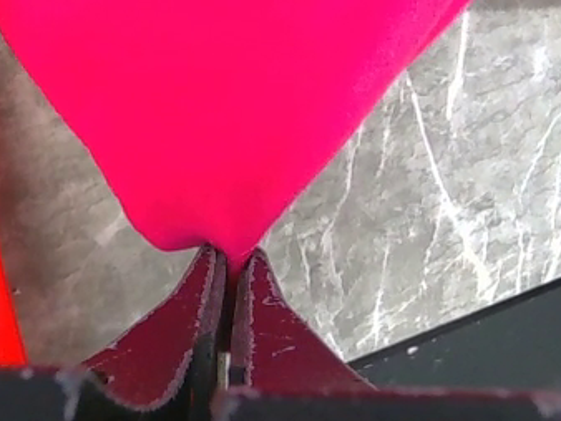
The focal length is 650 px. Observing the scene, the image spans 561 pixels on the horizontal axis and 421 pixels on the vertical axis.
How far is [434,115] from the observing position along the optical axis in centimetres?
33.1

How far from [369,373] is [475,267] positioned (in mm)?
81

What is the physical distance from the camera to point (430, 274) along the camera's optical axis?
33.7cm

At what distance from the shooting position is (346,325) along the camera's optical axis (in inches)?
12.65

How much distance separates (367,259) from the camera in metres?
0.323

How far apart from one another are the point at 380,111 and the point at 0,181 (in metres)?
0.177

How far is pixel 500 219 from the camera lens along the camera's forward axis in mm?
351

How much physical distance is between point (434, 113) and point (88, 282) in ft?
0.613

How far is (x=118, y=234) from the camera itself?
0.278m

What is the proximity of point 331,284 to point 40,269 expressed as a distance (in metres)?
0.134

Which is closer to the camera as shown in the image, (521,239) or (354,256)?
(354,256)

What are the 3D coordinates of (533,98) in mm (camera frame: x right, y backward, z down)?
(138, -354, -61)

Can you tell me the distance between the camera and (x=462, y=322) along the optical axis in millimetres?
347

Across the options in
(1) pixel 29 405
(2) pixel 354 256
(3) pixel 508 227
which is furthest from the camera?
(3) pixel 508 227

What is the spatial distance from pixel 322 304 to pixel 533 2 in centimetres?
19.9

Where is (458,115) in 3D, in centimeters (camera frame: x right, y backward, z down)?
(9.2, -33.6, -5.0)

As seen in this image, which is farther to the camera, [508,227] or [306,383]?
[508,227]

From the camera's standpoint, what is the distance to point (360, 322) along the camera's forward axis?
324mm

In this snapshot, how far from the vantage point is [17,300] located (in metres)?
0.265

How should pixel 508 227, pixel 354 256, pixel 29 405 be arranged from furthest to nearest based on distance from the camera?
pixel 508 227 > pixel 354 256 > pixel 29 405

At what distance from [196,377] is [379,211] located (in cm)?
25.2

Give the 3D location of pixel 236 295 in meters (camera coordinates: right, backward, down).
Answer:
(-0.008, -0.116, 0.015)
